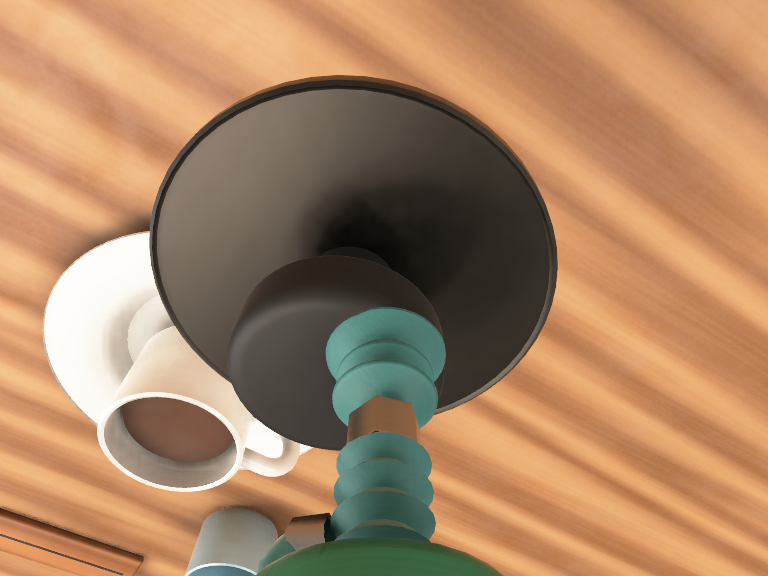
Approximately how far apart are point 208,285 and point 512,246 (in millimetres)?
82

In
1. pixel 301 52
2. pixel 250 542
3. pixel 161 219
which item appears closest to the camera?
pixel 161 219

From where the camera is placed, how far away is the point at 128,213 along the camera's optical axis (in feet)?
1.141

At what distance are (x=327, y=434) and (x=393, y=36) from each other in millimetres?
221

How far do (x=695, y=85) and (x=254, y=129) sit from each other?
0.259 metres

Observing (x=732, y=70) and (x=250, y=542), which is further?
(x=250, y=542)

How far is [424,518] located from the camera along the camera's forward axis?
0.290 feet

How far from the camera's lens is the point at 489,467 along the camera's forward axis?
46.4 cm

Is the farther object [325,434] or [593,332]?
[593,332]

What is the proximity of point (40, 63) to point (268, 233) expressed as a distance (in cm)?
23.0

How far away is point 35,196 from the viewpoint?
34.3 cm

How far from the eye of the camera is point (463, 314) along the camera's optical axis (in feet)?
0.536

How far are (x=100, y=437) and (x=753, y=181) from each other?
387 mm

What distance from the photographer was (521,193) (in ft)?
0.467

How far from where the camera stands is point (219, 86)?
30.7 cm

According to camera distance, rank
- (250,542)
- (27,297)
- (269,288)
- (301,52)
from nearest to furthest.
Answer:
1. (269,288)
2. (301,52)
3. (27,297)
4. (250,542)

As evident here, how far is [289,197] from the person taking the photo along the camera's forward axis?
0.146 metres

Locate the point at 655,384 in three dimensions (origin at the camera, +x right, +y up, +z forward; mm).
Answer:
(188, -67, 414)

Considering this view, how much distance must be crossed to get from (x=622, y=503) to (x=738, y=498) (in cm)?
9.1

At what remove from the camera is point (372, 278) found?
0.122 m

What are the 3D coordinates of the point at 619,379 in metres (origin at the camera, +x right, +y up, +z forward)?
(0.162, -0.063, 0.412)

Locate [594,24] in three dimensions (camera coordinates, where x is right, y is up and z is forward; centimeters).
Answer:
(10.1, 12.7, 28.8)

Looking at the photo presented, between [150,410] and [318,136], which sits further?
[150,410]
